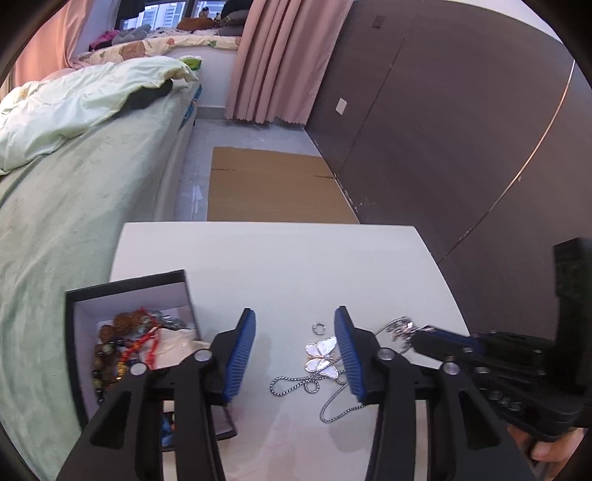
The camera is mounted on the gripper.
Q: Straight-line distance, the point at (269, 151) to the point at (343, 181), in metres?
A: The distance is about 0.5 metres.
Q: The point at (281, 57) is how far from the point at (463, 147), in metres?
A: Close to 1.2 metres.
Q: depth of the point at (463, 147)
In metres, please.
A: Approximately 0.5 metres.
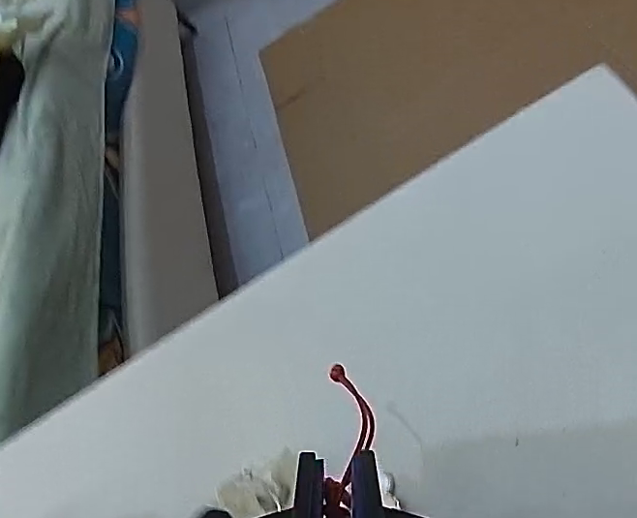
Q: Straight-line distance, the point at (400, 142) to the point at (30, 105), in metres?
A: The distance is about 0.6 metres.
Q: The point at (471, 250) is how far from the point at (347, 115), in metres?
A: Close to 0.8 metres.
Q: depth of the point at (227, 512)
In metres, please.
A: Approximately 0.2 metres.
